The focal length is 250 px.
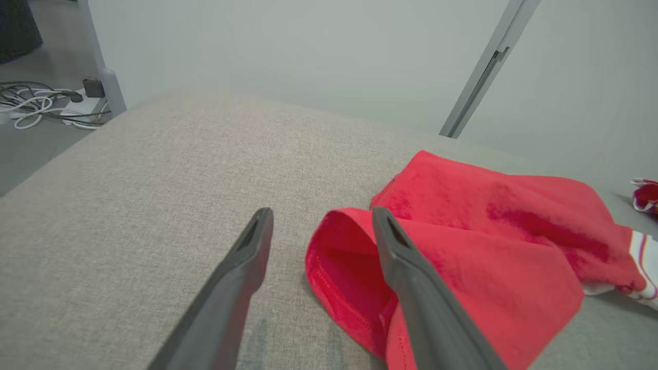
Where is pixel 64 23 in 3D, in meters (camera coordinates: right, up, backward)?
(-1.837, 1.207, -1.627)

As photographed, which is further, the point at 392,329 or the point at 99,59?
the point at 99,59

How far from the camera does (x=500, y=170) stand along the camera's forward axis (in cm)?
37.6

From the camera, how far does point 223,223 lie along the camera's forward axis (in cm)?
21.1

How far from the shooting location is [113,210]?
0.206 metres

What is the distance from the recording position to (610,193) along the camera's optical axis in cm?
41.6

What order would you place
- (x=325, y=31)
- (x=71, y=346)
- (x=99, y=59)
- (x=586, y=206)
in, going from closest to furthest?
(x=71, y=346)
(x=586, y=206)
(x=325, y=31)
(x=99, y=59)

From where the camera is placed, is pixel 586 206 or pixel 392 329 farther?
pixel 586 206

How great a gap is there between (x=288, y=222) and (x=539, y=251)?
0.684 feet

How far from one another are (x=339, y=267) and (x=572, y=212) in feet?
0.734

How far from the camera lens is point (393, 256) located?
80 mm

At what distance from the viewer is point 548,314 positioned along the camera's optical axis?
0.178 metres

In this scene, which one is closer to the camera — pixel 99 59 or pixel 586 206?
pixel 586 206

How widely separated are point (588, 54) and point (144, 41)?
115.6 centimetres

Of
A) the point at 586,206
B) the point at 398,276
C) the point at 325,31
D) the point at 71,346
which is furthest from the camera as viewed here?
the point at 325,31

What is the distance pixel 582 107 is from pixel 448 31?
0.479m

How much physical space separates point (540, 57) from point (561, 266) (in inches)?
27.20

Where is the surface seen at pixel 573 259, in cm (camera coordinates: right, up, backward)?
(22.5, -5.8, -22.1)

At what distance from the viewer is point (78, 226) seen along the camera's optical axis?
19.0 centimetres

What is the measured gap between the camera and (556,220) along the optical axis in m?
0.215

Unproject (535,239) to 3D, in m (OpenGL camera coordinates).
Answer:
(0.185, -0.039, -0.219)

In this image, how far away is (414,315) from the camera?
6.9 cm

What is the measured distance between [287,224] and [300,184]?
0.057 m
